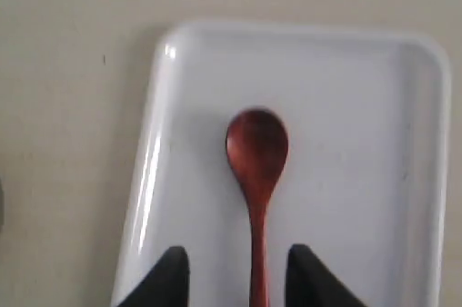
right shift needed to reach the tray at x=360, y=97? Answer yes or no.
Yes.
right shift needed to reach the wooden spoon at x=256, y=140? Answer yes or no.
Yes.
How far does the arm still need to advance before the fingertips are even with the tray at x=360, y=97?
7.7 inches.
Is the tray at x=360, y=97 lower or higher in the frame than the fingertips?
Higher.
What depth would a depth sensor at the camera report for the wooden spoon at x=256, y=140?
11.2 inches.
